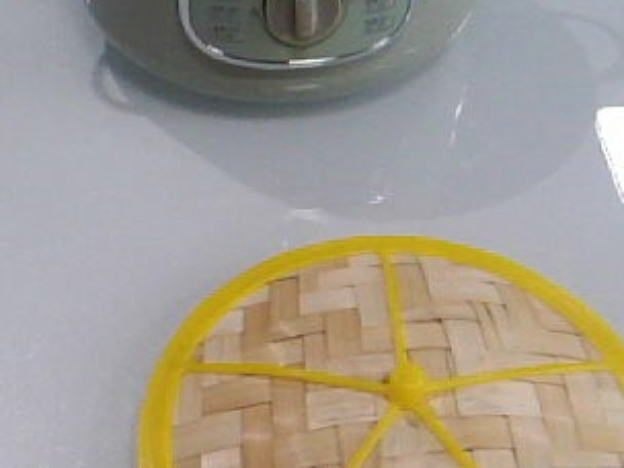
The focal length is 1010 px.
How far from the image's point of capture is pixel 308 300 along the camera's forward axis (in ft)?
1.499

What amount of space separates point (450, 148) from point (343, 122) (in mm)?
63

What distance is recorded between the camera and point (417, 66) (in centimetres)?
58.9

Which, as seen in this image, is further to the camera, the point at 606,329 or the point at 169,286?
the point at 169,286

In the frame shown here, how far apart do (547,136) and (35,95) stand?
0.298 meters

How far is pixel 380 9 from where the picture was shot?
53.0cm

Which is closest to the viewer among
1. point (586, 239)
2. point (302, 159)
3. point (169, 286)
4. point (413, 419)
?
point (413, 419)

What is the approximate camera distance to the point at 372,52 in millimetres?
547

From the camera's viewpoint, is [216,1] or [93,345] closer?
[93,345]

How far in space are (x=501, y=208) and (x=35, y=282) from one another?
9.63 inches

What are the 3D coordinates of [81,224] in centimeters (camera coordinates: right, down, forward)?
(-12.1, -0.5, 52.3)

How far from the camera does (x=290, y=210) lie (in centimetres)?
53.6

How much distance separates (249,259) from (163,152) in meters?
0.096

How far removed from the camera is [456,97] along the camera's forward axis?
1.990ft

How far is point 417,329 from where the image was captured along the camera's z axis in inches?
17.20

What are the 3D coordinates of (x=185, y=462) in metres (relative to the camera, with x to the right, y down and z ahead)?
(-0.051, 0.092, 0.400)

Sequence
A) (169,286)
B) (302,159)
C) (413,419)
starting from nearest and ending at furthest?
(413,419), (169,286), (302,159)

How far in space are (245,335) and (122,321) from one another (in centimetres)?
7.1

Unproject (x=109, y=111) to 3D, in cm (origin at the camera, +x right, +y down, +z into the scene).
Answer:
(-11.8, -7.1, 58.8)

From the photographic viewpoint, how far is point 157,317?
0.482 m

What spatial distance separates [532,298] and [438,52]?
0.612 feet

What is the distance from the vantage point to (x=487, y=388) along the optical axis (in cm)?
41.3
